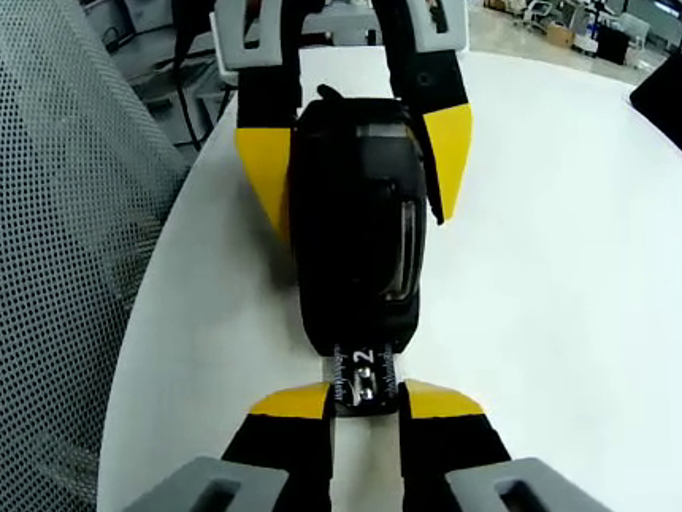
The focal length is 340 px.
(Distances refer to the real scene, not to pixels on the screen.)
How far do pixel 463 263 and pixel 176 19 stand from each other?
111.0cm

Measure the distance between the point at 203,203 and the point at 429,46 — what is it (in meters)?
0.164

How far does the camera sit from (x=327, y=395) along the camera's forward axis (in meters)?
0.099

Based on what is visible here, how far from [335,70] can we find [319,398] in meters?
0.355

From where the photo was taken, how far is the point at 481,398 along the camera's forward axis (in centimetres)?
12.5

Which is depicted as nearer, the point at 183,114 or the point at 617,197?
the point at 617,197

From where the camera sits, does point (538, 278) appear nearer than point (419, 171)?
No

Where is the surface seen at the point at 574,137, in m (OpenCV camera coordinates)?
(0.225, -0.110, 0.253)

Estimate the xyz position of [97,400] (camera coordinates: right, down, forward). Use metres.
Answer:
(-0.137, 0.084, 0.141)

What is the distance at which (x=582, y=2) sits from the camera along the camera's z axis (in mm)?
2722

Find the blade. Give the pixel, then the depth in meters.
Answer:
[360, 376], 0.121 meters

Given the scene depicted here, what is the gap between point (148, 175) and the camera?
0.207m

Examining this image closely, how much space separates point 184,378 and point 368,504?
3.70 inches

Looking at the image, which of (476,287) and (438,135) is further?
(476,287)

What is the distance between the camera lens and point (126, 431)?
115mm

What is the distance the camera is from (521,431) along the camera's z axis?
11.3cm

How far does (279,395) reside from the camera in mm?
96

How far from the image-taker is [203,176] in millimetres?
224
